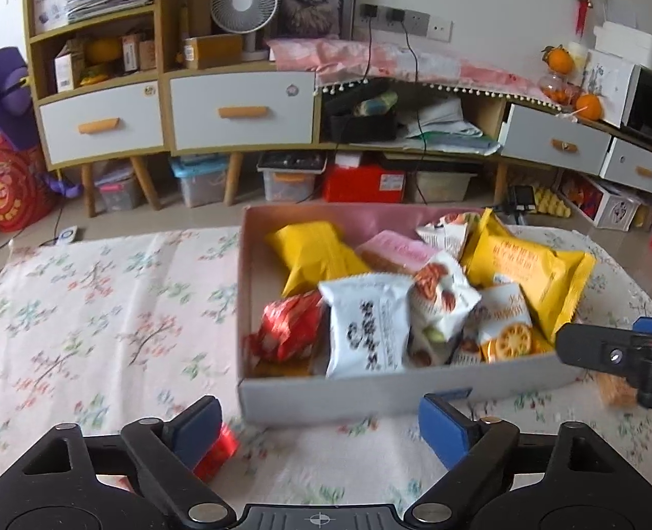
Which of point (x=231, y=173) or point (x=203, y=376) is the shorter distance from the camera? Answer in JSON.
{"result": "point (x=203, y=376)"}
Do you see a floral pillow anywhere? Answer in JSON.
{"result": false}
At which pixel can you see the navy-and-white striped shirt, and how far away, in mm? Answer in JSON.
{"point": null, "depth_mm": null}
Need depth of the fan from the camera. Report lengths in mm. A rough figure will do. Answer in JSON.
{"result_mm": 839}
i need the depth for the shallow cardboard box at (x=372, y=395)
Report lengths in mm. A rough figure will do. Answer in JSON.
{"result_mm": 208}
